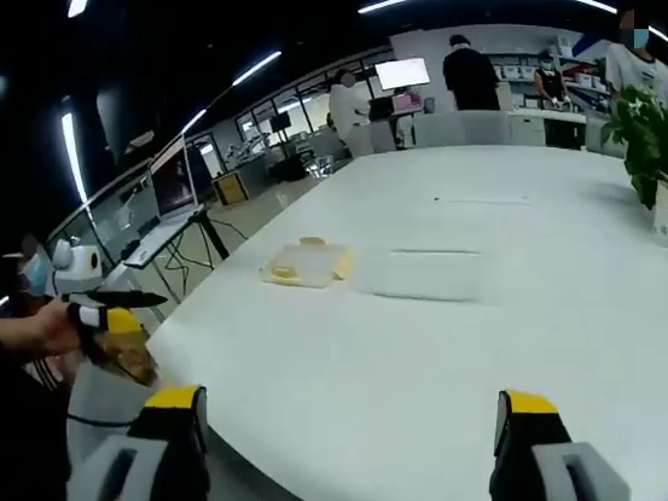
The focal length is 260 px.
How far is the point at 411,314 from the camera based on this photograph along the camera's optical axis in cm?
30.0

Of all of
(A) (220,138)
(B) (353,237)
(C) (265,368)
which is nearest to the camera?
(C) (265,368)

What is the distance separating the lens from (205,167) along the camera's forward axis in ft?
17.61

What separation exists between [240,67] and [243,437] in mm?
5438

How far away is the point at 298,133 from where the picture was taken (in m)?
5.28

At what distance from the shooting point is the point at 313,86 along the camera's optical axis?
15.551 ft

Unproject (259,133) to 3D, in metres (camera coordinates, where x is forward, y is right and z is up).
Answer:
(5.361, -1.777, 2.770)

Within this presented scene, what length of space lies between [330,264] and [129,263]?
68.6cm

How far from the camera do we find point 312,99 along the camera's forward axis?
490.8cm

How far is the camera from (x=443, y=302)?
0.29 m

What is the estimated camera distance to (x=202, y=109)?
4.65 meters

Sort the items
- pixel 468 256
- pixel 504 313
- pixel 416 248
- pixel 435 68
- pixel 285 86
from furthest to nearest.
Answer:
pixel 285 86 → pixel 435 68 → pixel 416 248 → pixel 468 256 → pixel 504 313

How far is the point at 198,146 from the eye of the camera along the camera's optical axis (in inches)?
202.91

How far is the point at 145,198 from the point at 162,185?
5.36 m

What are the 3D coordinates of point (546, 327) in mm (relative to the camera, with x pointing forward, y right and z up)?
(200, 236, -82)

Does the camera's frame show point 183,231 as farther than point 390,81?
No

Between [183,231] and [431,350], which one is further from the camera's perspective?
[183,231]

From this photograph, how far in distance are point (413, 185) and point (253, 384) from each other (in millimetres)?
615

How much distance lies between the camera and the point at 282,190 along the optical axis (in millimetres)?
4768

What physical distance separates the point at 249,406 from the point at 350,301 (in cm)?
20.2

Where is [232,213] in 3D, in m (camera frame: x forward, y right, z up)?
(4.673, -1.984, 0.751)

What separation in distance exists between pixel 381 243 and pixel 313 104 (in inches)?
219.44

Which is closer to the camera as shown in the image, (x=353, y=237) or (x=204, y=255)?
(x=353, y=237)
